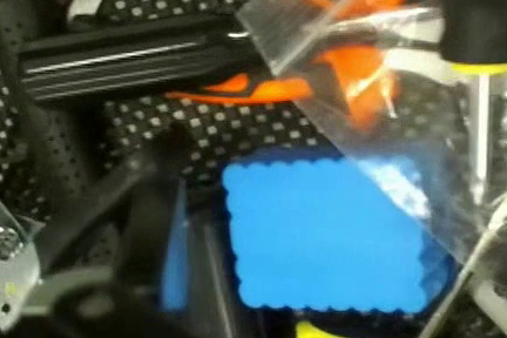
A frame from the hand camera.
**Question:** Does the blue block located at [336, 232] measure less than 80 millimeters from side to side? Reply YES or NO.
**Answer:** YES

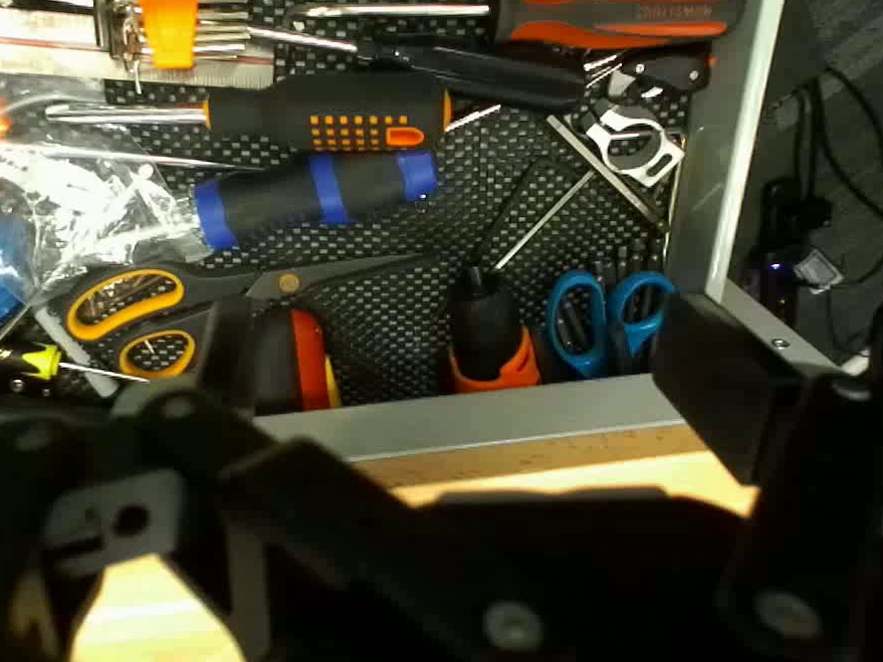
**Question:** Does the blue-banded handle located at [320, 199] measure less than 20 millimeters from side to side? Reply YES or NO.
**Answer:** NO

